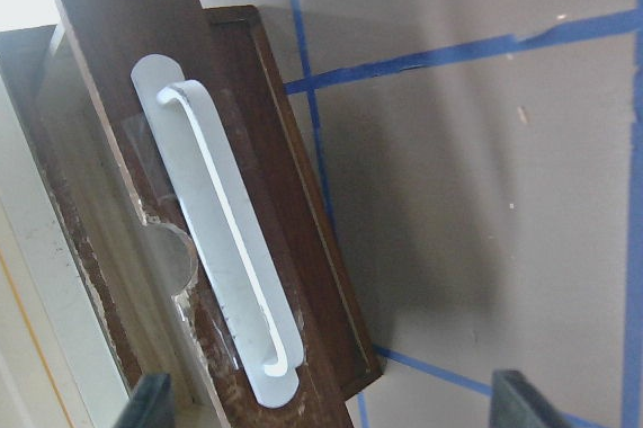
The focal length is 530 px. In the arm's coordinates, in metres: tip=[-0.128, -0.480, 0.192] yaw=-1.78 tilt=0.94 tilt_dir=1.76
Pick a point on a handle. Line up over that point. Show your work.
Handle: pixel (221, 239)
Spot straight below the gripper: (628, 199)
Error right in the picture ≈ -0.138 m
Error up in the picture ≈ -0.027 m
Picture right, in the arm's axes = (cos(yaw), sin(yaw)) = (cos(-1.78), sin(-1.78)) = (-0.208, -0.978)
Picture up, in the arm's axes = (-sin(yaw), cos(yaw)) = (0.978, -0.208)
Move = error right × picture right + error up × picture up = -0.138 × (-0.208, -0.978) + (-0.027) × (0.978, -0.208) = (0.002, 0.141) m
New position = tip + move = (-0.128, -0.480) + (0.002, 0.141) = (-0.126, -0.339) m
Distance to move = √(0.002² + 0.141²) = 0.141 m
Lined up to begin with (within 0.02 m)? 0.141 ≥ 0.02, so no
